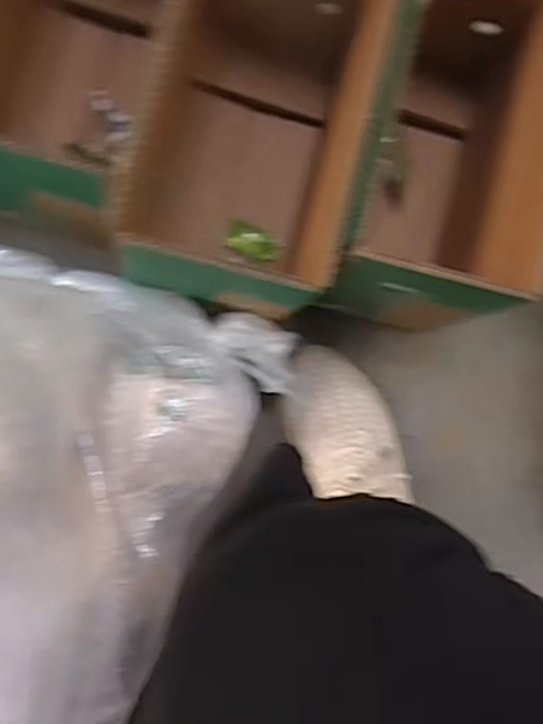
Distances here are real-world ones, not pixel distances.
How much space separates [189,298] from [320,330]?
0.538ft

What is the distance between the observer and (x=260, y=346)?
57.2 cm

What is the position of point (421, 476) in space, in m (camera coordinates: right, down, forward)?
(0.146, 0.112, 0.660)

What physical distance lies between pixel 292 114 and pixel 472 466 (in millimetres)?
371

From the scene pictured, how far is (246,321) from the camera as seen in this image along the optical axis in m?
0.578

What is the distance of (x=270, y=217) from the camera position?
66.9 cm

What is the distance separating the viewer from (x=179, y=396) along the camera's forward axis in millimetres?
539

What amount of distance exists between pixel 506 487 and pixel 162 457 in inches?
13.47

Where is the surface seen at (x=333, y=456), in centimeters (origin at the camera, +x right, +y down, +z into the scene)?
(5.4, 8.1, 58.7)

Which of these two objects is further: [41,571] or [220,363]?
[220,363]

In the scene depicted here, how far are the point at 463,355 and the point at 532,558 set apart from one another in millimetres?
208

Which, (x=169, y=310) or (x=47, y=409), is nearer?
(x=47, y=409)

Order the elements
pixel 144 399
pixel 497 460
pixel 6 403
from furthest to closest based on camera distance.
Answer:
pixel 497 460
pixel 144 399
pixel 6 403

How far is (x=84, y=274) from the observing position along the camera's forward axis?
559 mm

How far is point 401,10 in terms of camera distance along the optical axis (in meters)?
0.461

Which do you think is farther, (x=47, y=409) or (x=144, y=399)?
(x=144, y=399)

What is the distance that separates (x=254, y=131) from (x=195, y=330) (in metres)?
0.233

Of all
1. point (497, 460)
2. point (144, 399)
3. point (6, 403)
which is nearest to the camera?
point (6, 403)

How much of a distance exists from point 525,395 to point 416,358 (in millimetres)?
116

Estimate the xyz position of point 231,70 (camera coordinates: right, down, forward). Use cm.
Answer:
(-3.6, -26.9, 65.8)

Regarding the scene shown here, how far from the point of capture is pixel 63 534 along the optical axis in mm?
467

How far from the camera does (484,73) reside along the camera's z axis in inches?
24.95

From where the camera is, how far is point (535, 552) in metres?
0.651
